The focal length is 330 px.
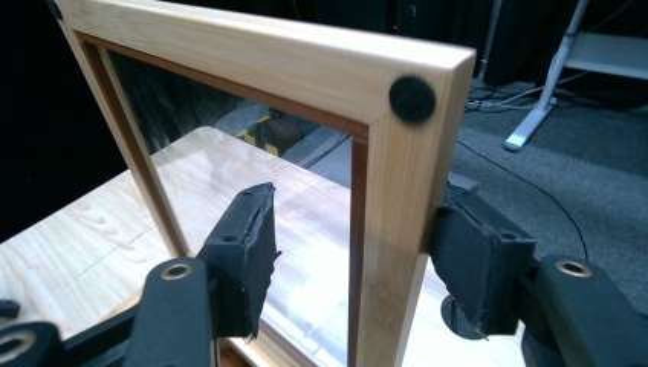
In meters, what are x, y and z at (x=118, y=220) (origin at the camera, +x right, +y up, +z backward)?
(-0.293, -0.054, -0.473)

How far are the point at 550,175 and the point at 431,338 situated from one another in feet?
4.336

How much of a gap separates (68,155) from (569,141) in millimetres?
1953

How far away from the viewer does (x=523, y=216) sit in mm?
1201

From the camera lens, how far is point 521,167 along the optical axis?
1381 millimetres

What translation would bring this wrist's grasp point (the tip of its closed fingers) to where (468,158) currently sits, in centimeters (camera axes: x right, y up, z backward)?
(62.9, 11.7, -134.7)

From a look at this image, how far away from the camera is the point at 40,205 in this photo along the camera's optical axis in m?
1.052

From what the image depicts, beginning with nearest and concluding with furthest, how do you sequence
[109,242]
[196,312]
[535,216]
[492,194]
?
[196,312]
[109,242]
[535,216]
[492,194]

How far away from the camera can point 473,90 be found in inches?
72.81

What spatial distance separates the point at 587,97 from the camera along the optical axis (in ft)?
5.389

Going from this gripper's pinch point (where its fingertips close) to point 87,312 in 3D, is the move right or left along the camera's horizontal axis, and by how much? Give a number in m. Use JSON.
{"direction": "left", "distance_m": 0.273}

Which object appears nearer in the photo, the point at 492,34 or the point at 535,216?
the point at 535,216

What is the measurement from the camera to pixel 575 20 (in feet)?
4.363

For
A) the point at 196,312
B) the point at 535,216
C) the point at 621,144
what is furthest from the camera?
the point at 621,144

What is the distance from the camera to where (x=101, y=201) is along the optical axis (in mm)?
508

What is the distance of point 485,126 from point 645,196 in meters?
0.651

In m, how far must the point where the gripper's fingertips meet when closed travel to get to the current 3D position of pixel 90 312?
0.396

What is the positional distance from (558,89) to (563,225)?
92.4cm

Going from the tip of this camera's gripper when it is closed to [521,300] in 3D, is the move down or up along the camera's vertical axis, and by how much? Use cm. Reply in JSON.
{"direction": "down", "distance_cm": 1.8}

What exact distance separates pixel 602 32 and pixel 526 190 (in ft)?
2.700

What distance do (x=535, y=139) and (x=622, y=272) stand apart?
682 mm

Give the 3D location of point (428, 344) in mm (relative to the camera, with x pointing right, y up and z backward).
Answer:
(98, -151, -309)

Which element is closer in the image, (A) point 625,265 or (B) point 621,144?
(A) point 625,265

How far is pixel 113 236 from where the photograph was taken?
1.483 ft

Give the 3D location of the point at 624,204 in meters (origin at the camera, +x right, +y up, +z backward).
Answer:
(1.090, -0.075, -1.195)

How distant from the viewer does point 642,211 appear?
116.2 centimetres

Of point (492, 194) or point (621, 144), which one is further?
point (621, 144)
